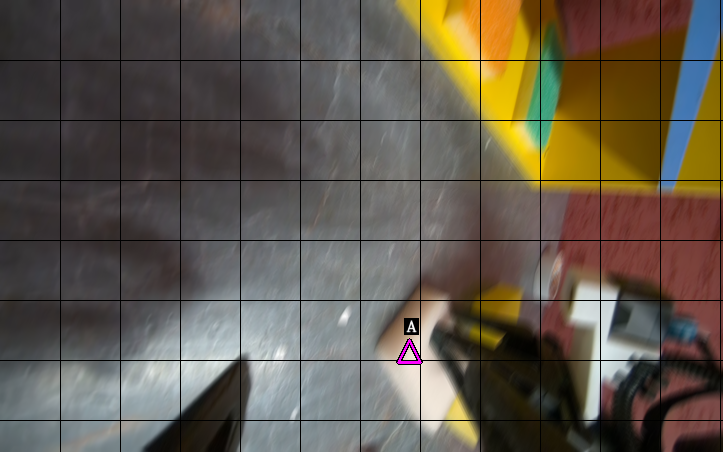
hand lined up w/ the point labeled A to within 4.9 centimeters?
No.

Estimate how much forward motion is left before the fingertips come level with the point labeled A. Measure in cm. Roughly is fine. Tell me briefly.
Roughly 7 centimeters.

